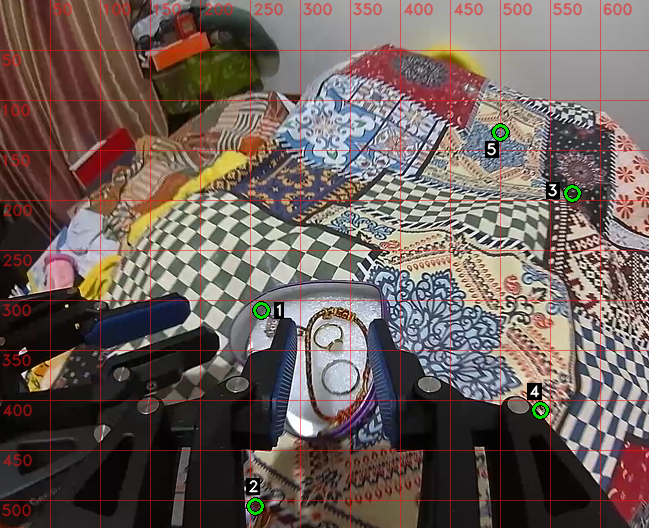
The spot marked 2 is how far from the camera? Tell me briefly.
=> Its depth is about 12.1 cm.
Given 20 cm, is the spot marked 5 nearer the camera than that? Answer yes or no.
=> no
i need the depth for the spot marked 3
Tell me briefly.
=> Its depth is about 33.1 cm.
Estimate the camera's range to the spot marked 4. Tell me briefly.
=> I'd say 12.4 cm.
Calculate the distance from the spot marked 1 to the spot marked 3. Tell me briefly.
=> They're about 46.6 cm apart.
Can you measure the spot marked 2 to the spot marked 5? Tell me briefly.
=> Just about 57.9 cm.
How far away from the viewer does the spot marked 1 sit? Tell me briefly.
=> 19.2 cm from the camera.
